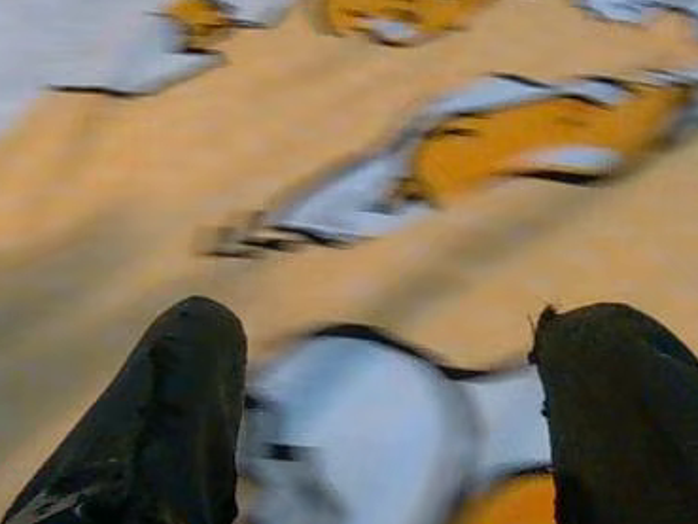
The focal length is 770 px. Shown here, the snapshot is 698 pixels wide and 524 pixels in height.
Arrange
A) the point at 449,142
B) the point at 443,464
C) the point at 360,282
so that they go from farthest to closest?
the point at 449,142, the point at 360,282, the point at 443,464

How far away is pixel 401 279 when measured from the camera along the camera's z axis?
0.34 meters

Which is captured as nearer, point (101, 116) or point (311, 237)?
point (311, 237)

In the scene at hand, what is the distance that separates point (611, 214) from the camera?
1.210 ft

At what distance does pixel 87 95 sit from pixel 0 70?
11.1 centimetres

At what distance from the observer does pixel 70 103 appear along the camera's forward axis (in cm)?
45.8

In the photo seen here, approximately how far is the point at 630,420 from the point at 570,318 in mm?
24

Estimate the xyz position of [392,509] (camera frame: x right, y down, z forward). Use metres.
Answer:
(0.015, 0.088, 0.270)

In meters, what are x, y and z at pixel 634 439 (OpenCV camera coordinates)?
(0.028, 0.018, 0.076)

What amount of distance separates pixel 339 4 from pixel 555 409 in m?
0.52

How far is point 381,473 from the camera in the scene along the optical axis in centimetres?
27.8

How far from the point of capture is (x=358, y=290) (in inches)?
13.01

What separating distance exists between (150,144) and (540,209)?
21.5 centimetres

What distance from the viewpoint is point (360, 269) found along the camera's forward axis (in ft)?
1.11

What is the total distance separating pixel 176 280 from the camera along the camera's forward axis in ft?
1.12

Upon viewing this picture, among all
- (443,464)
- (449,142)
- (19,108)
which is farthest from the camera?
(19,108)

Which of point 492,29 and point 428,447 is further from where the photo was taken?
point 492,29

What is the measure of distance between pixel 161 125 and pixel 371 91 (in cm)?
12.7

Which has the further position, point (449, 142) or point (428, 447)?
point (449, 142)

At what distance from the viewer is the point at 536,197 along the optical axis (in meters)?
0.37

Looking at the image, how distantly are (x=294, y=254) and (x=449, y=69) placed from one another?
202mm

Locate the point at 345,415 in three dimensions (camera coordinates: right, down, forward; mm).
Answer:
(-2, 59, 292)

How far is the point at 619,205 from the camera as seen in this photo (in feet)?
1.23
